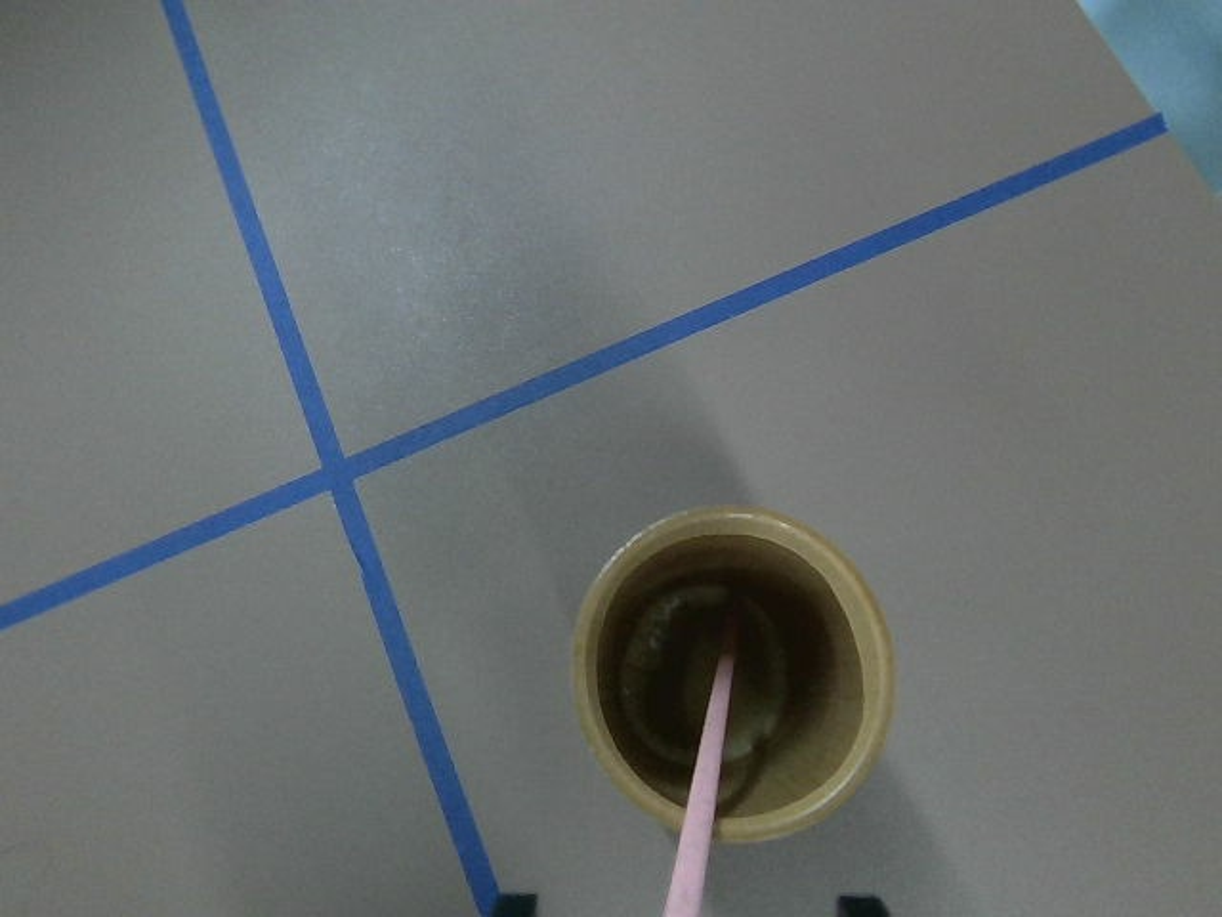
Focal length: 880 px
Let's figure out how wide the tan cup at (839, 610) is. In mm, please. It measures about 79 mm.
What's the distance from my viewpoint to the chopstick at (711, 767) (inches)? About 8.9 in from the camera.
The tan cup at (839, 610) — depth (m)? The tan cup at (839, 610) sits about 0.237 m away.
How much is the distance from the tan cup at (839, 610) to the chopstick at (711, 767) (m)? 0.053 m
